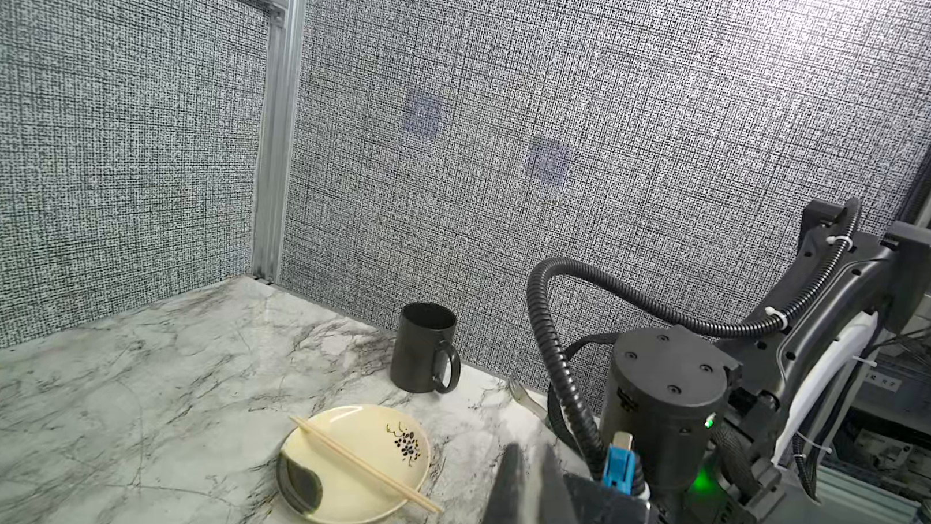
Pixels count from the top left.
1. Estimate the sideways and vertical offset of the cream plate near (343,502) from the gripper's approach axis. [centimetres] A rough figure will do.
17 left; 28 down
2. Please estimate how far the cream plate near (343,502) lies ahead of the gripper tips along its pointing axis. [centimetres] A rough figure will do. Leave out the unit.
16
